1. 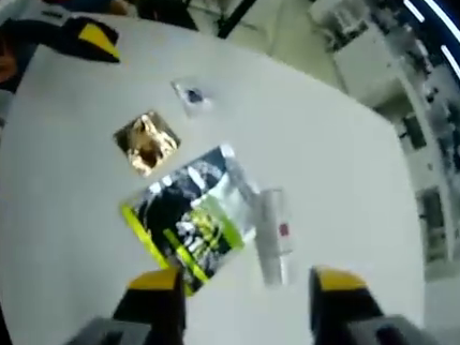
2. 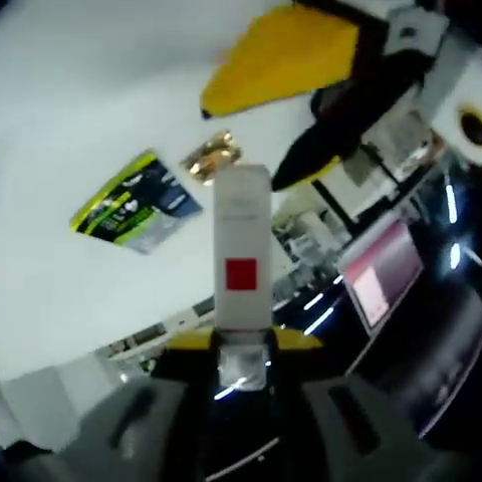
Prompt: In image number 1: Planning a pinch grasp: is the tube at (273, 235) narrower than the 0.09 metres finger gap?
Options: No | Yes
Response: Yes

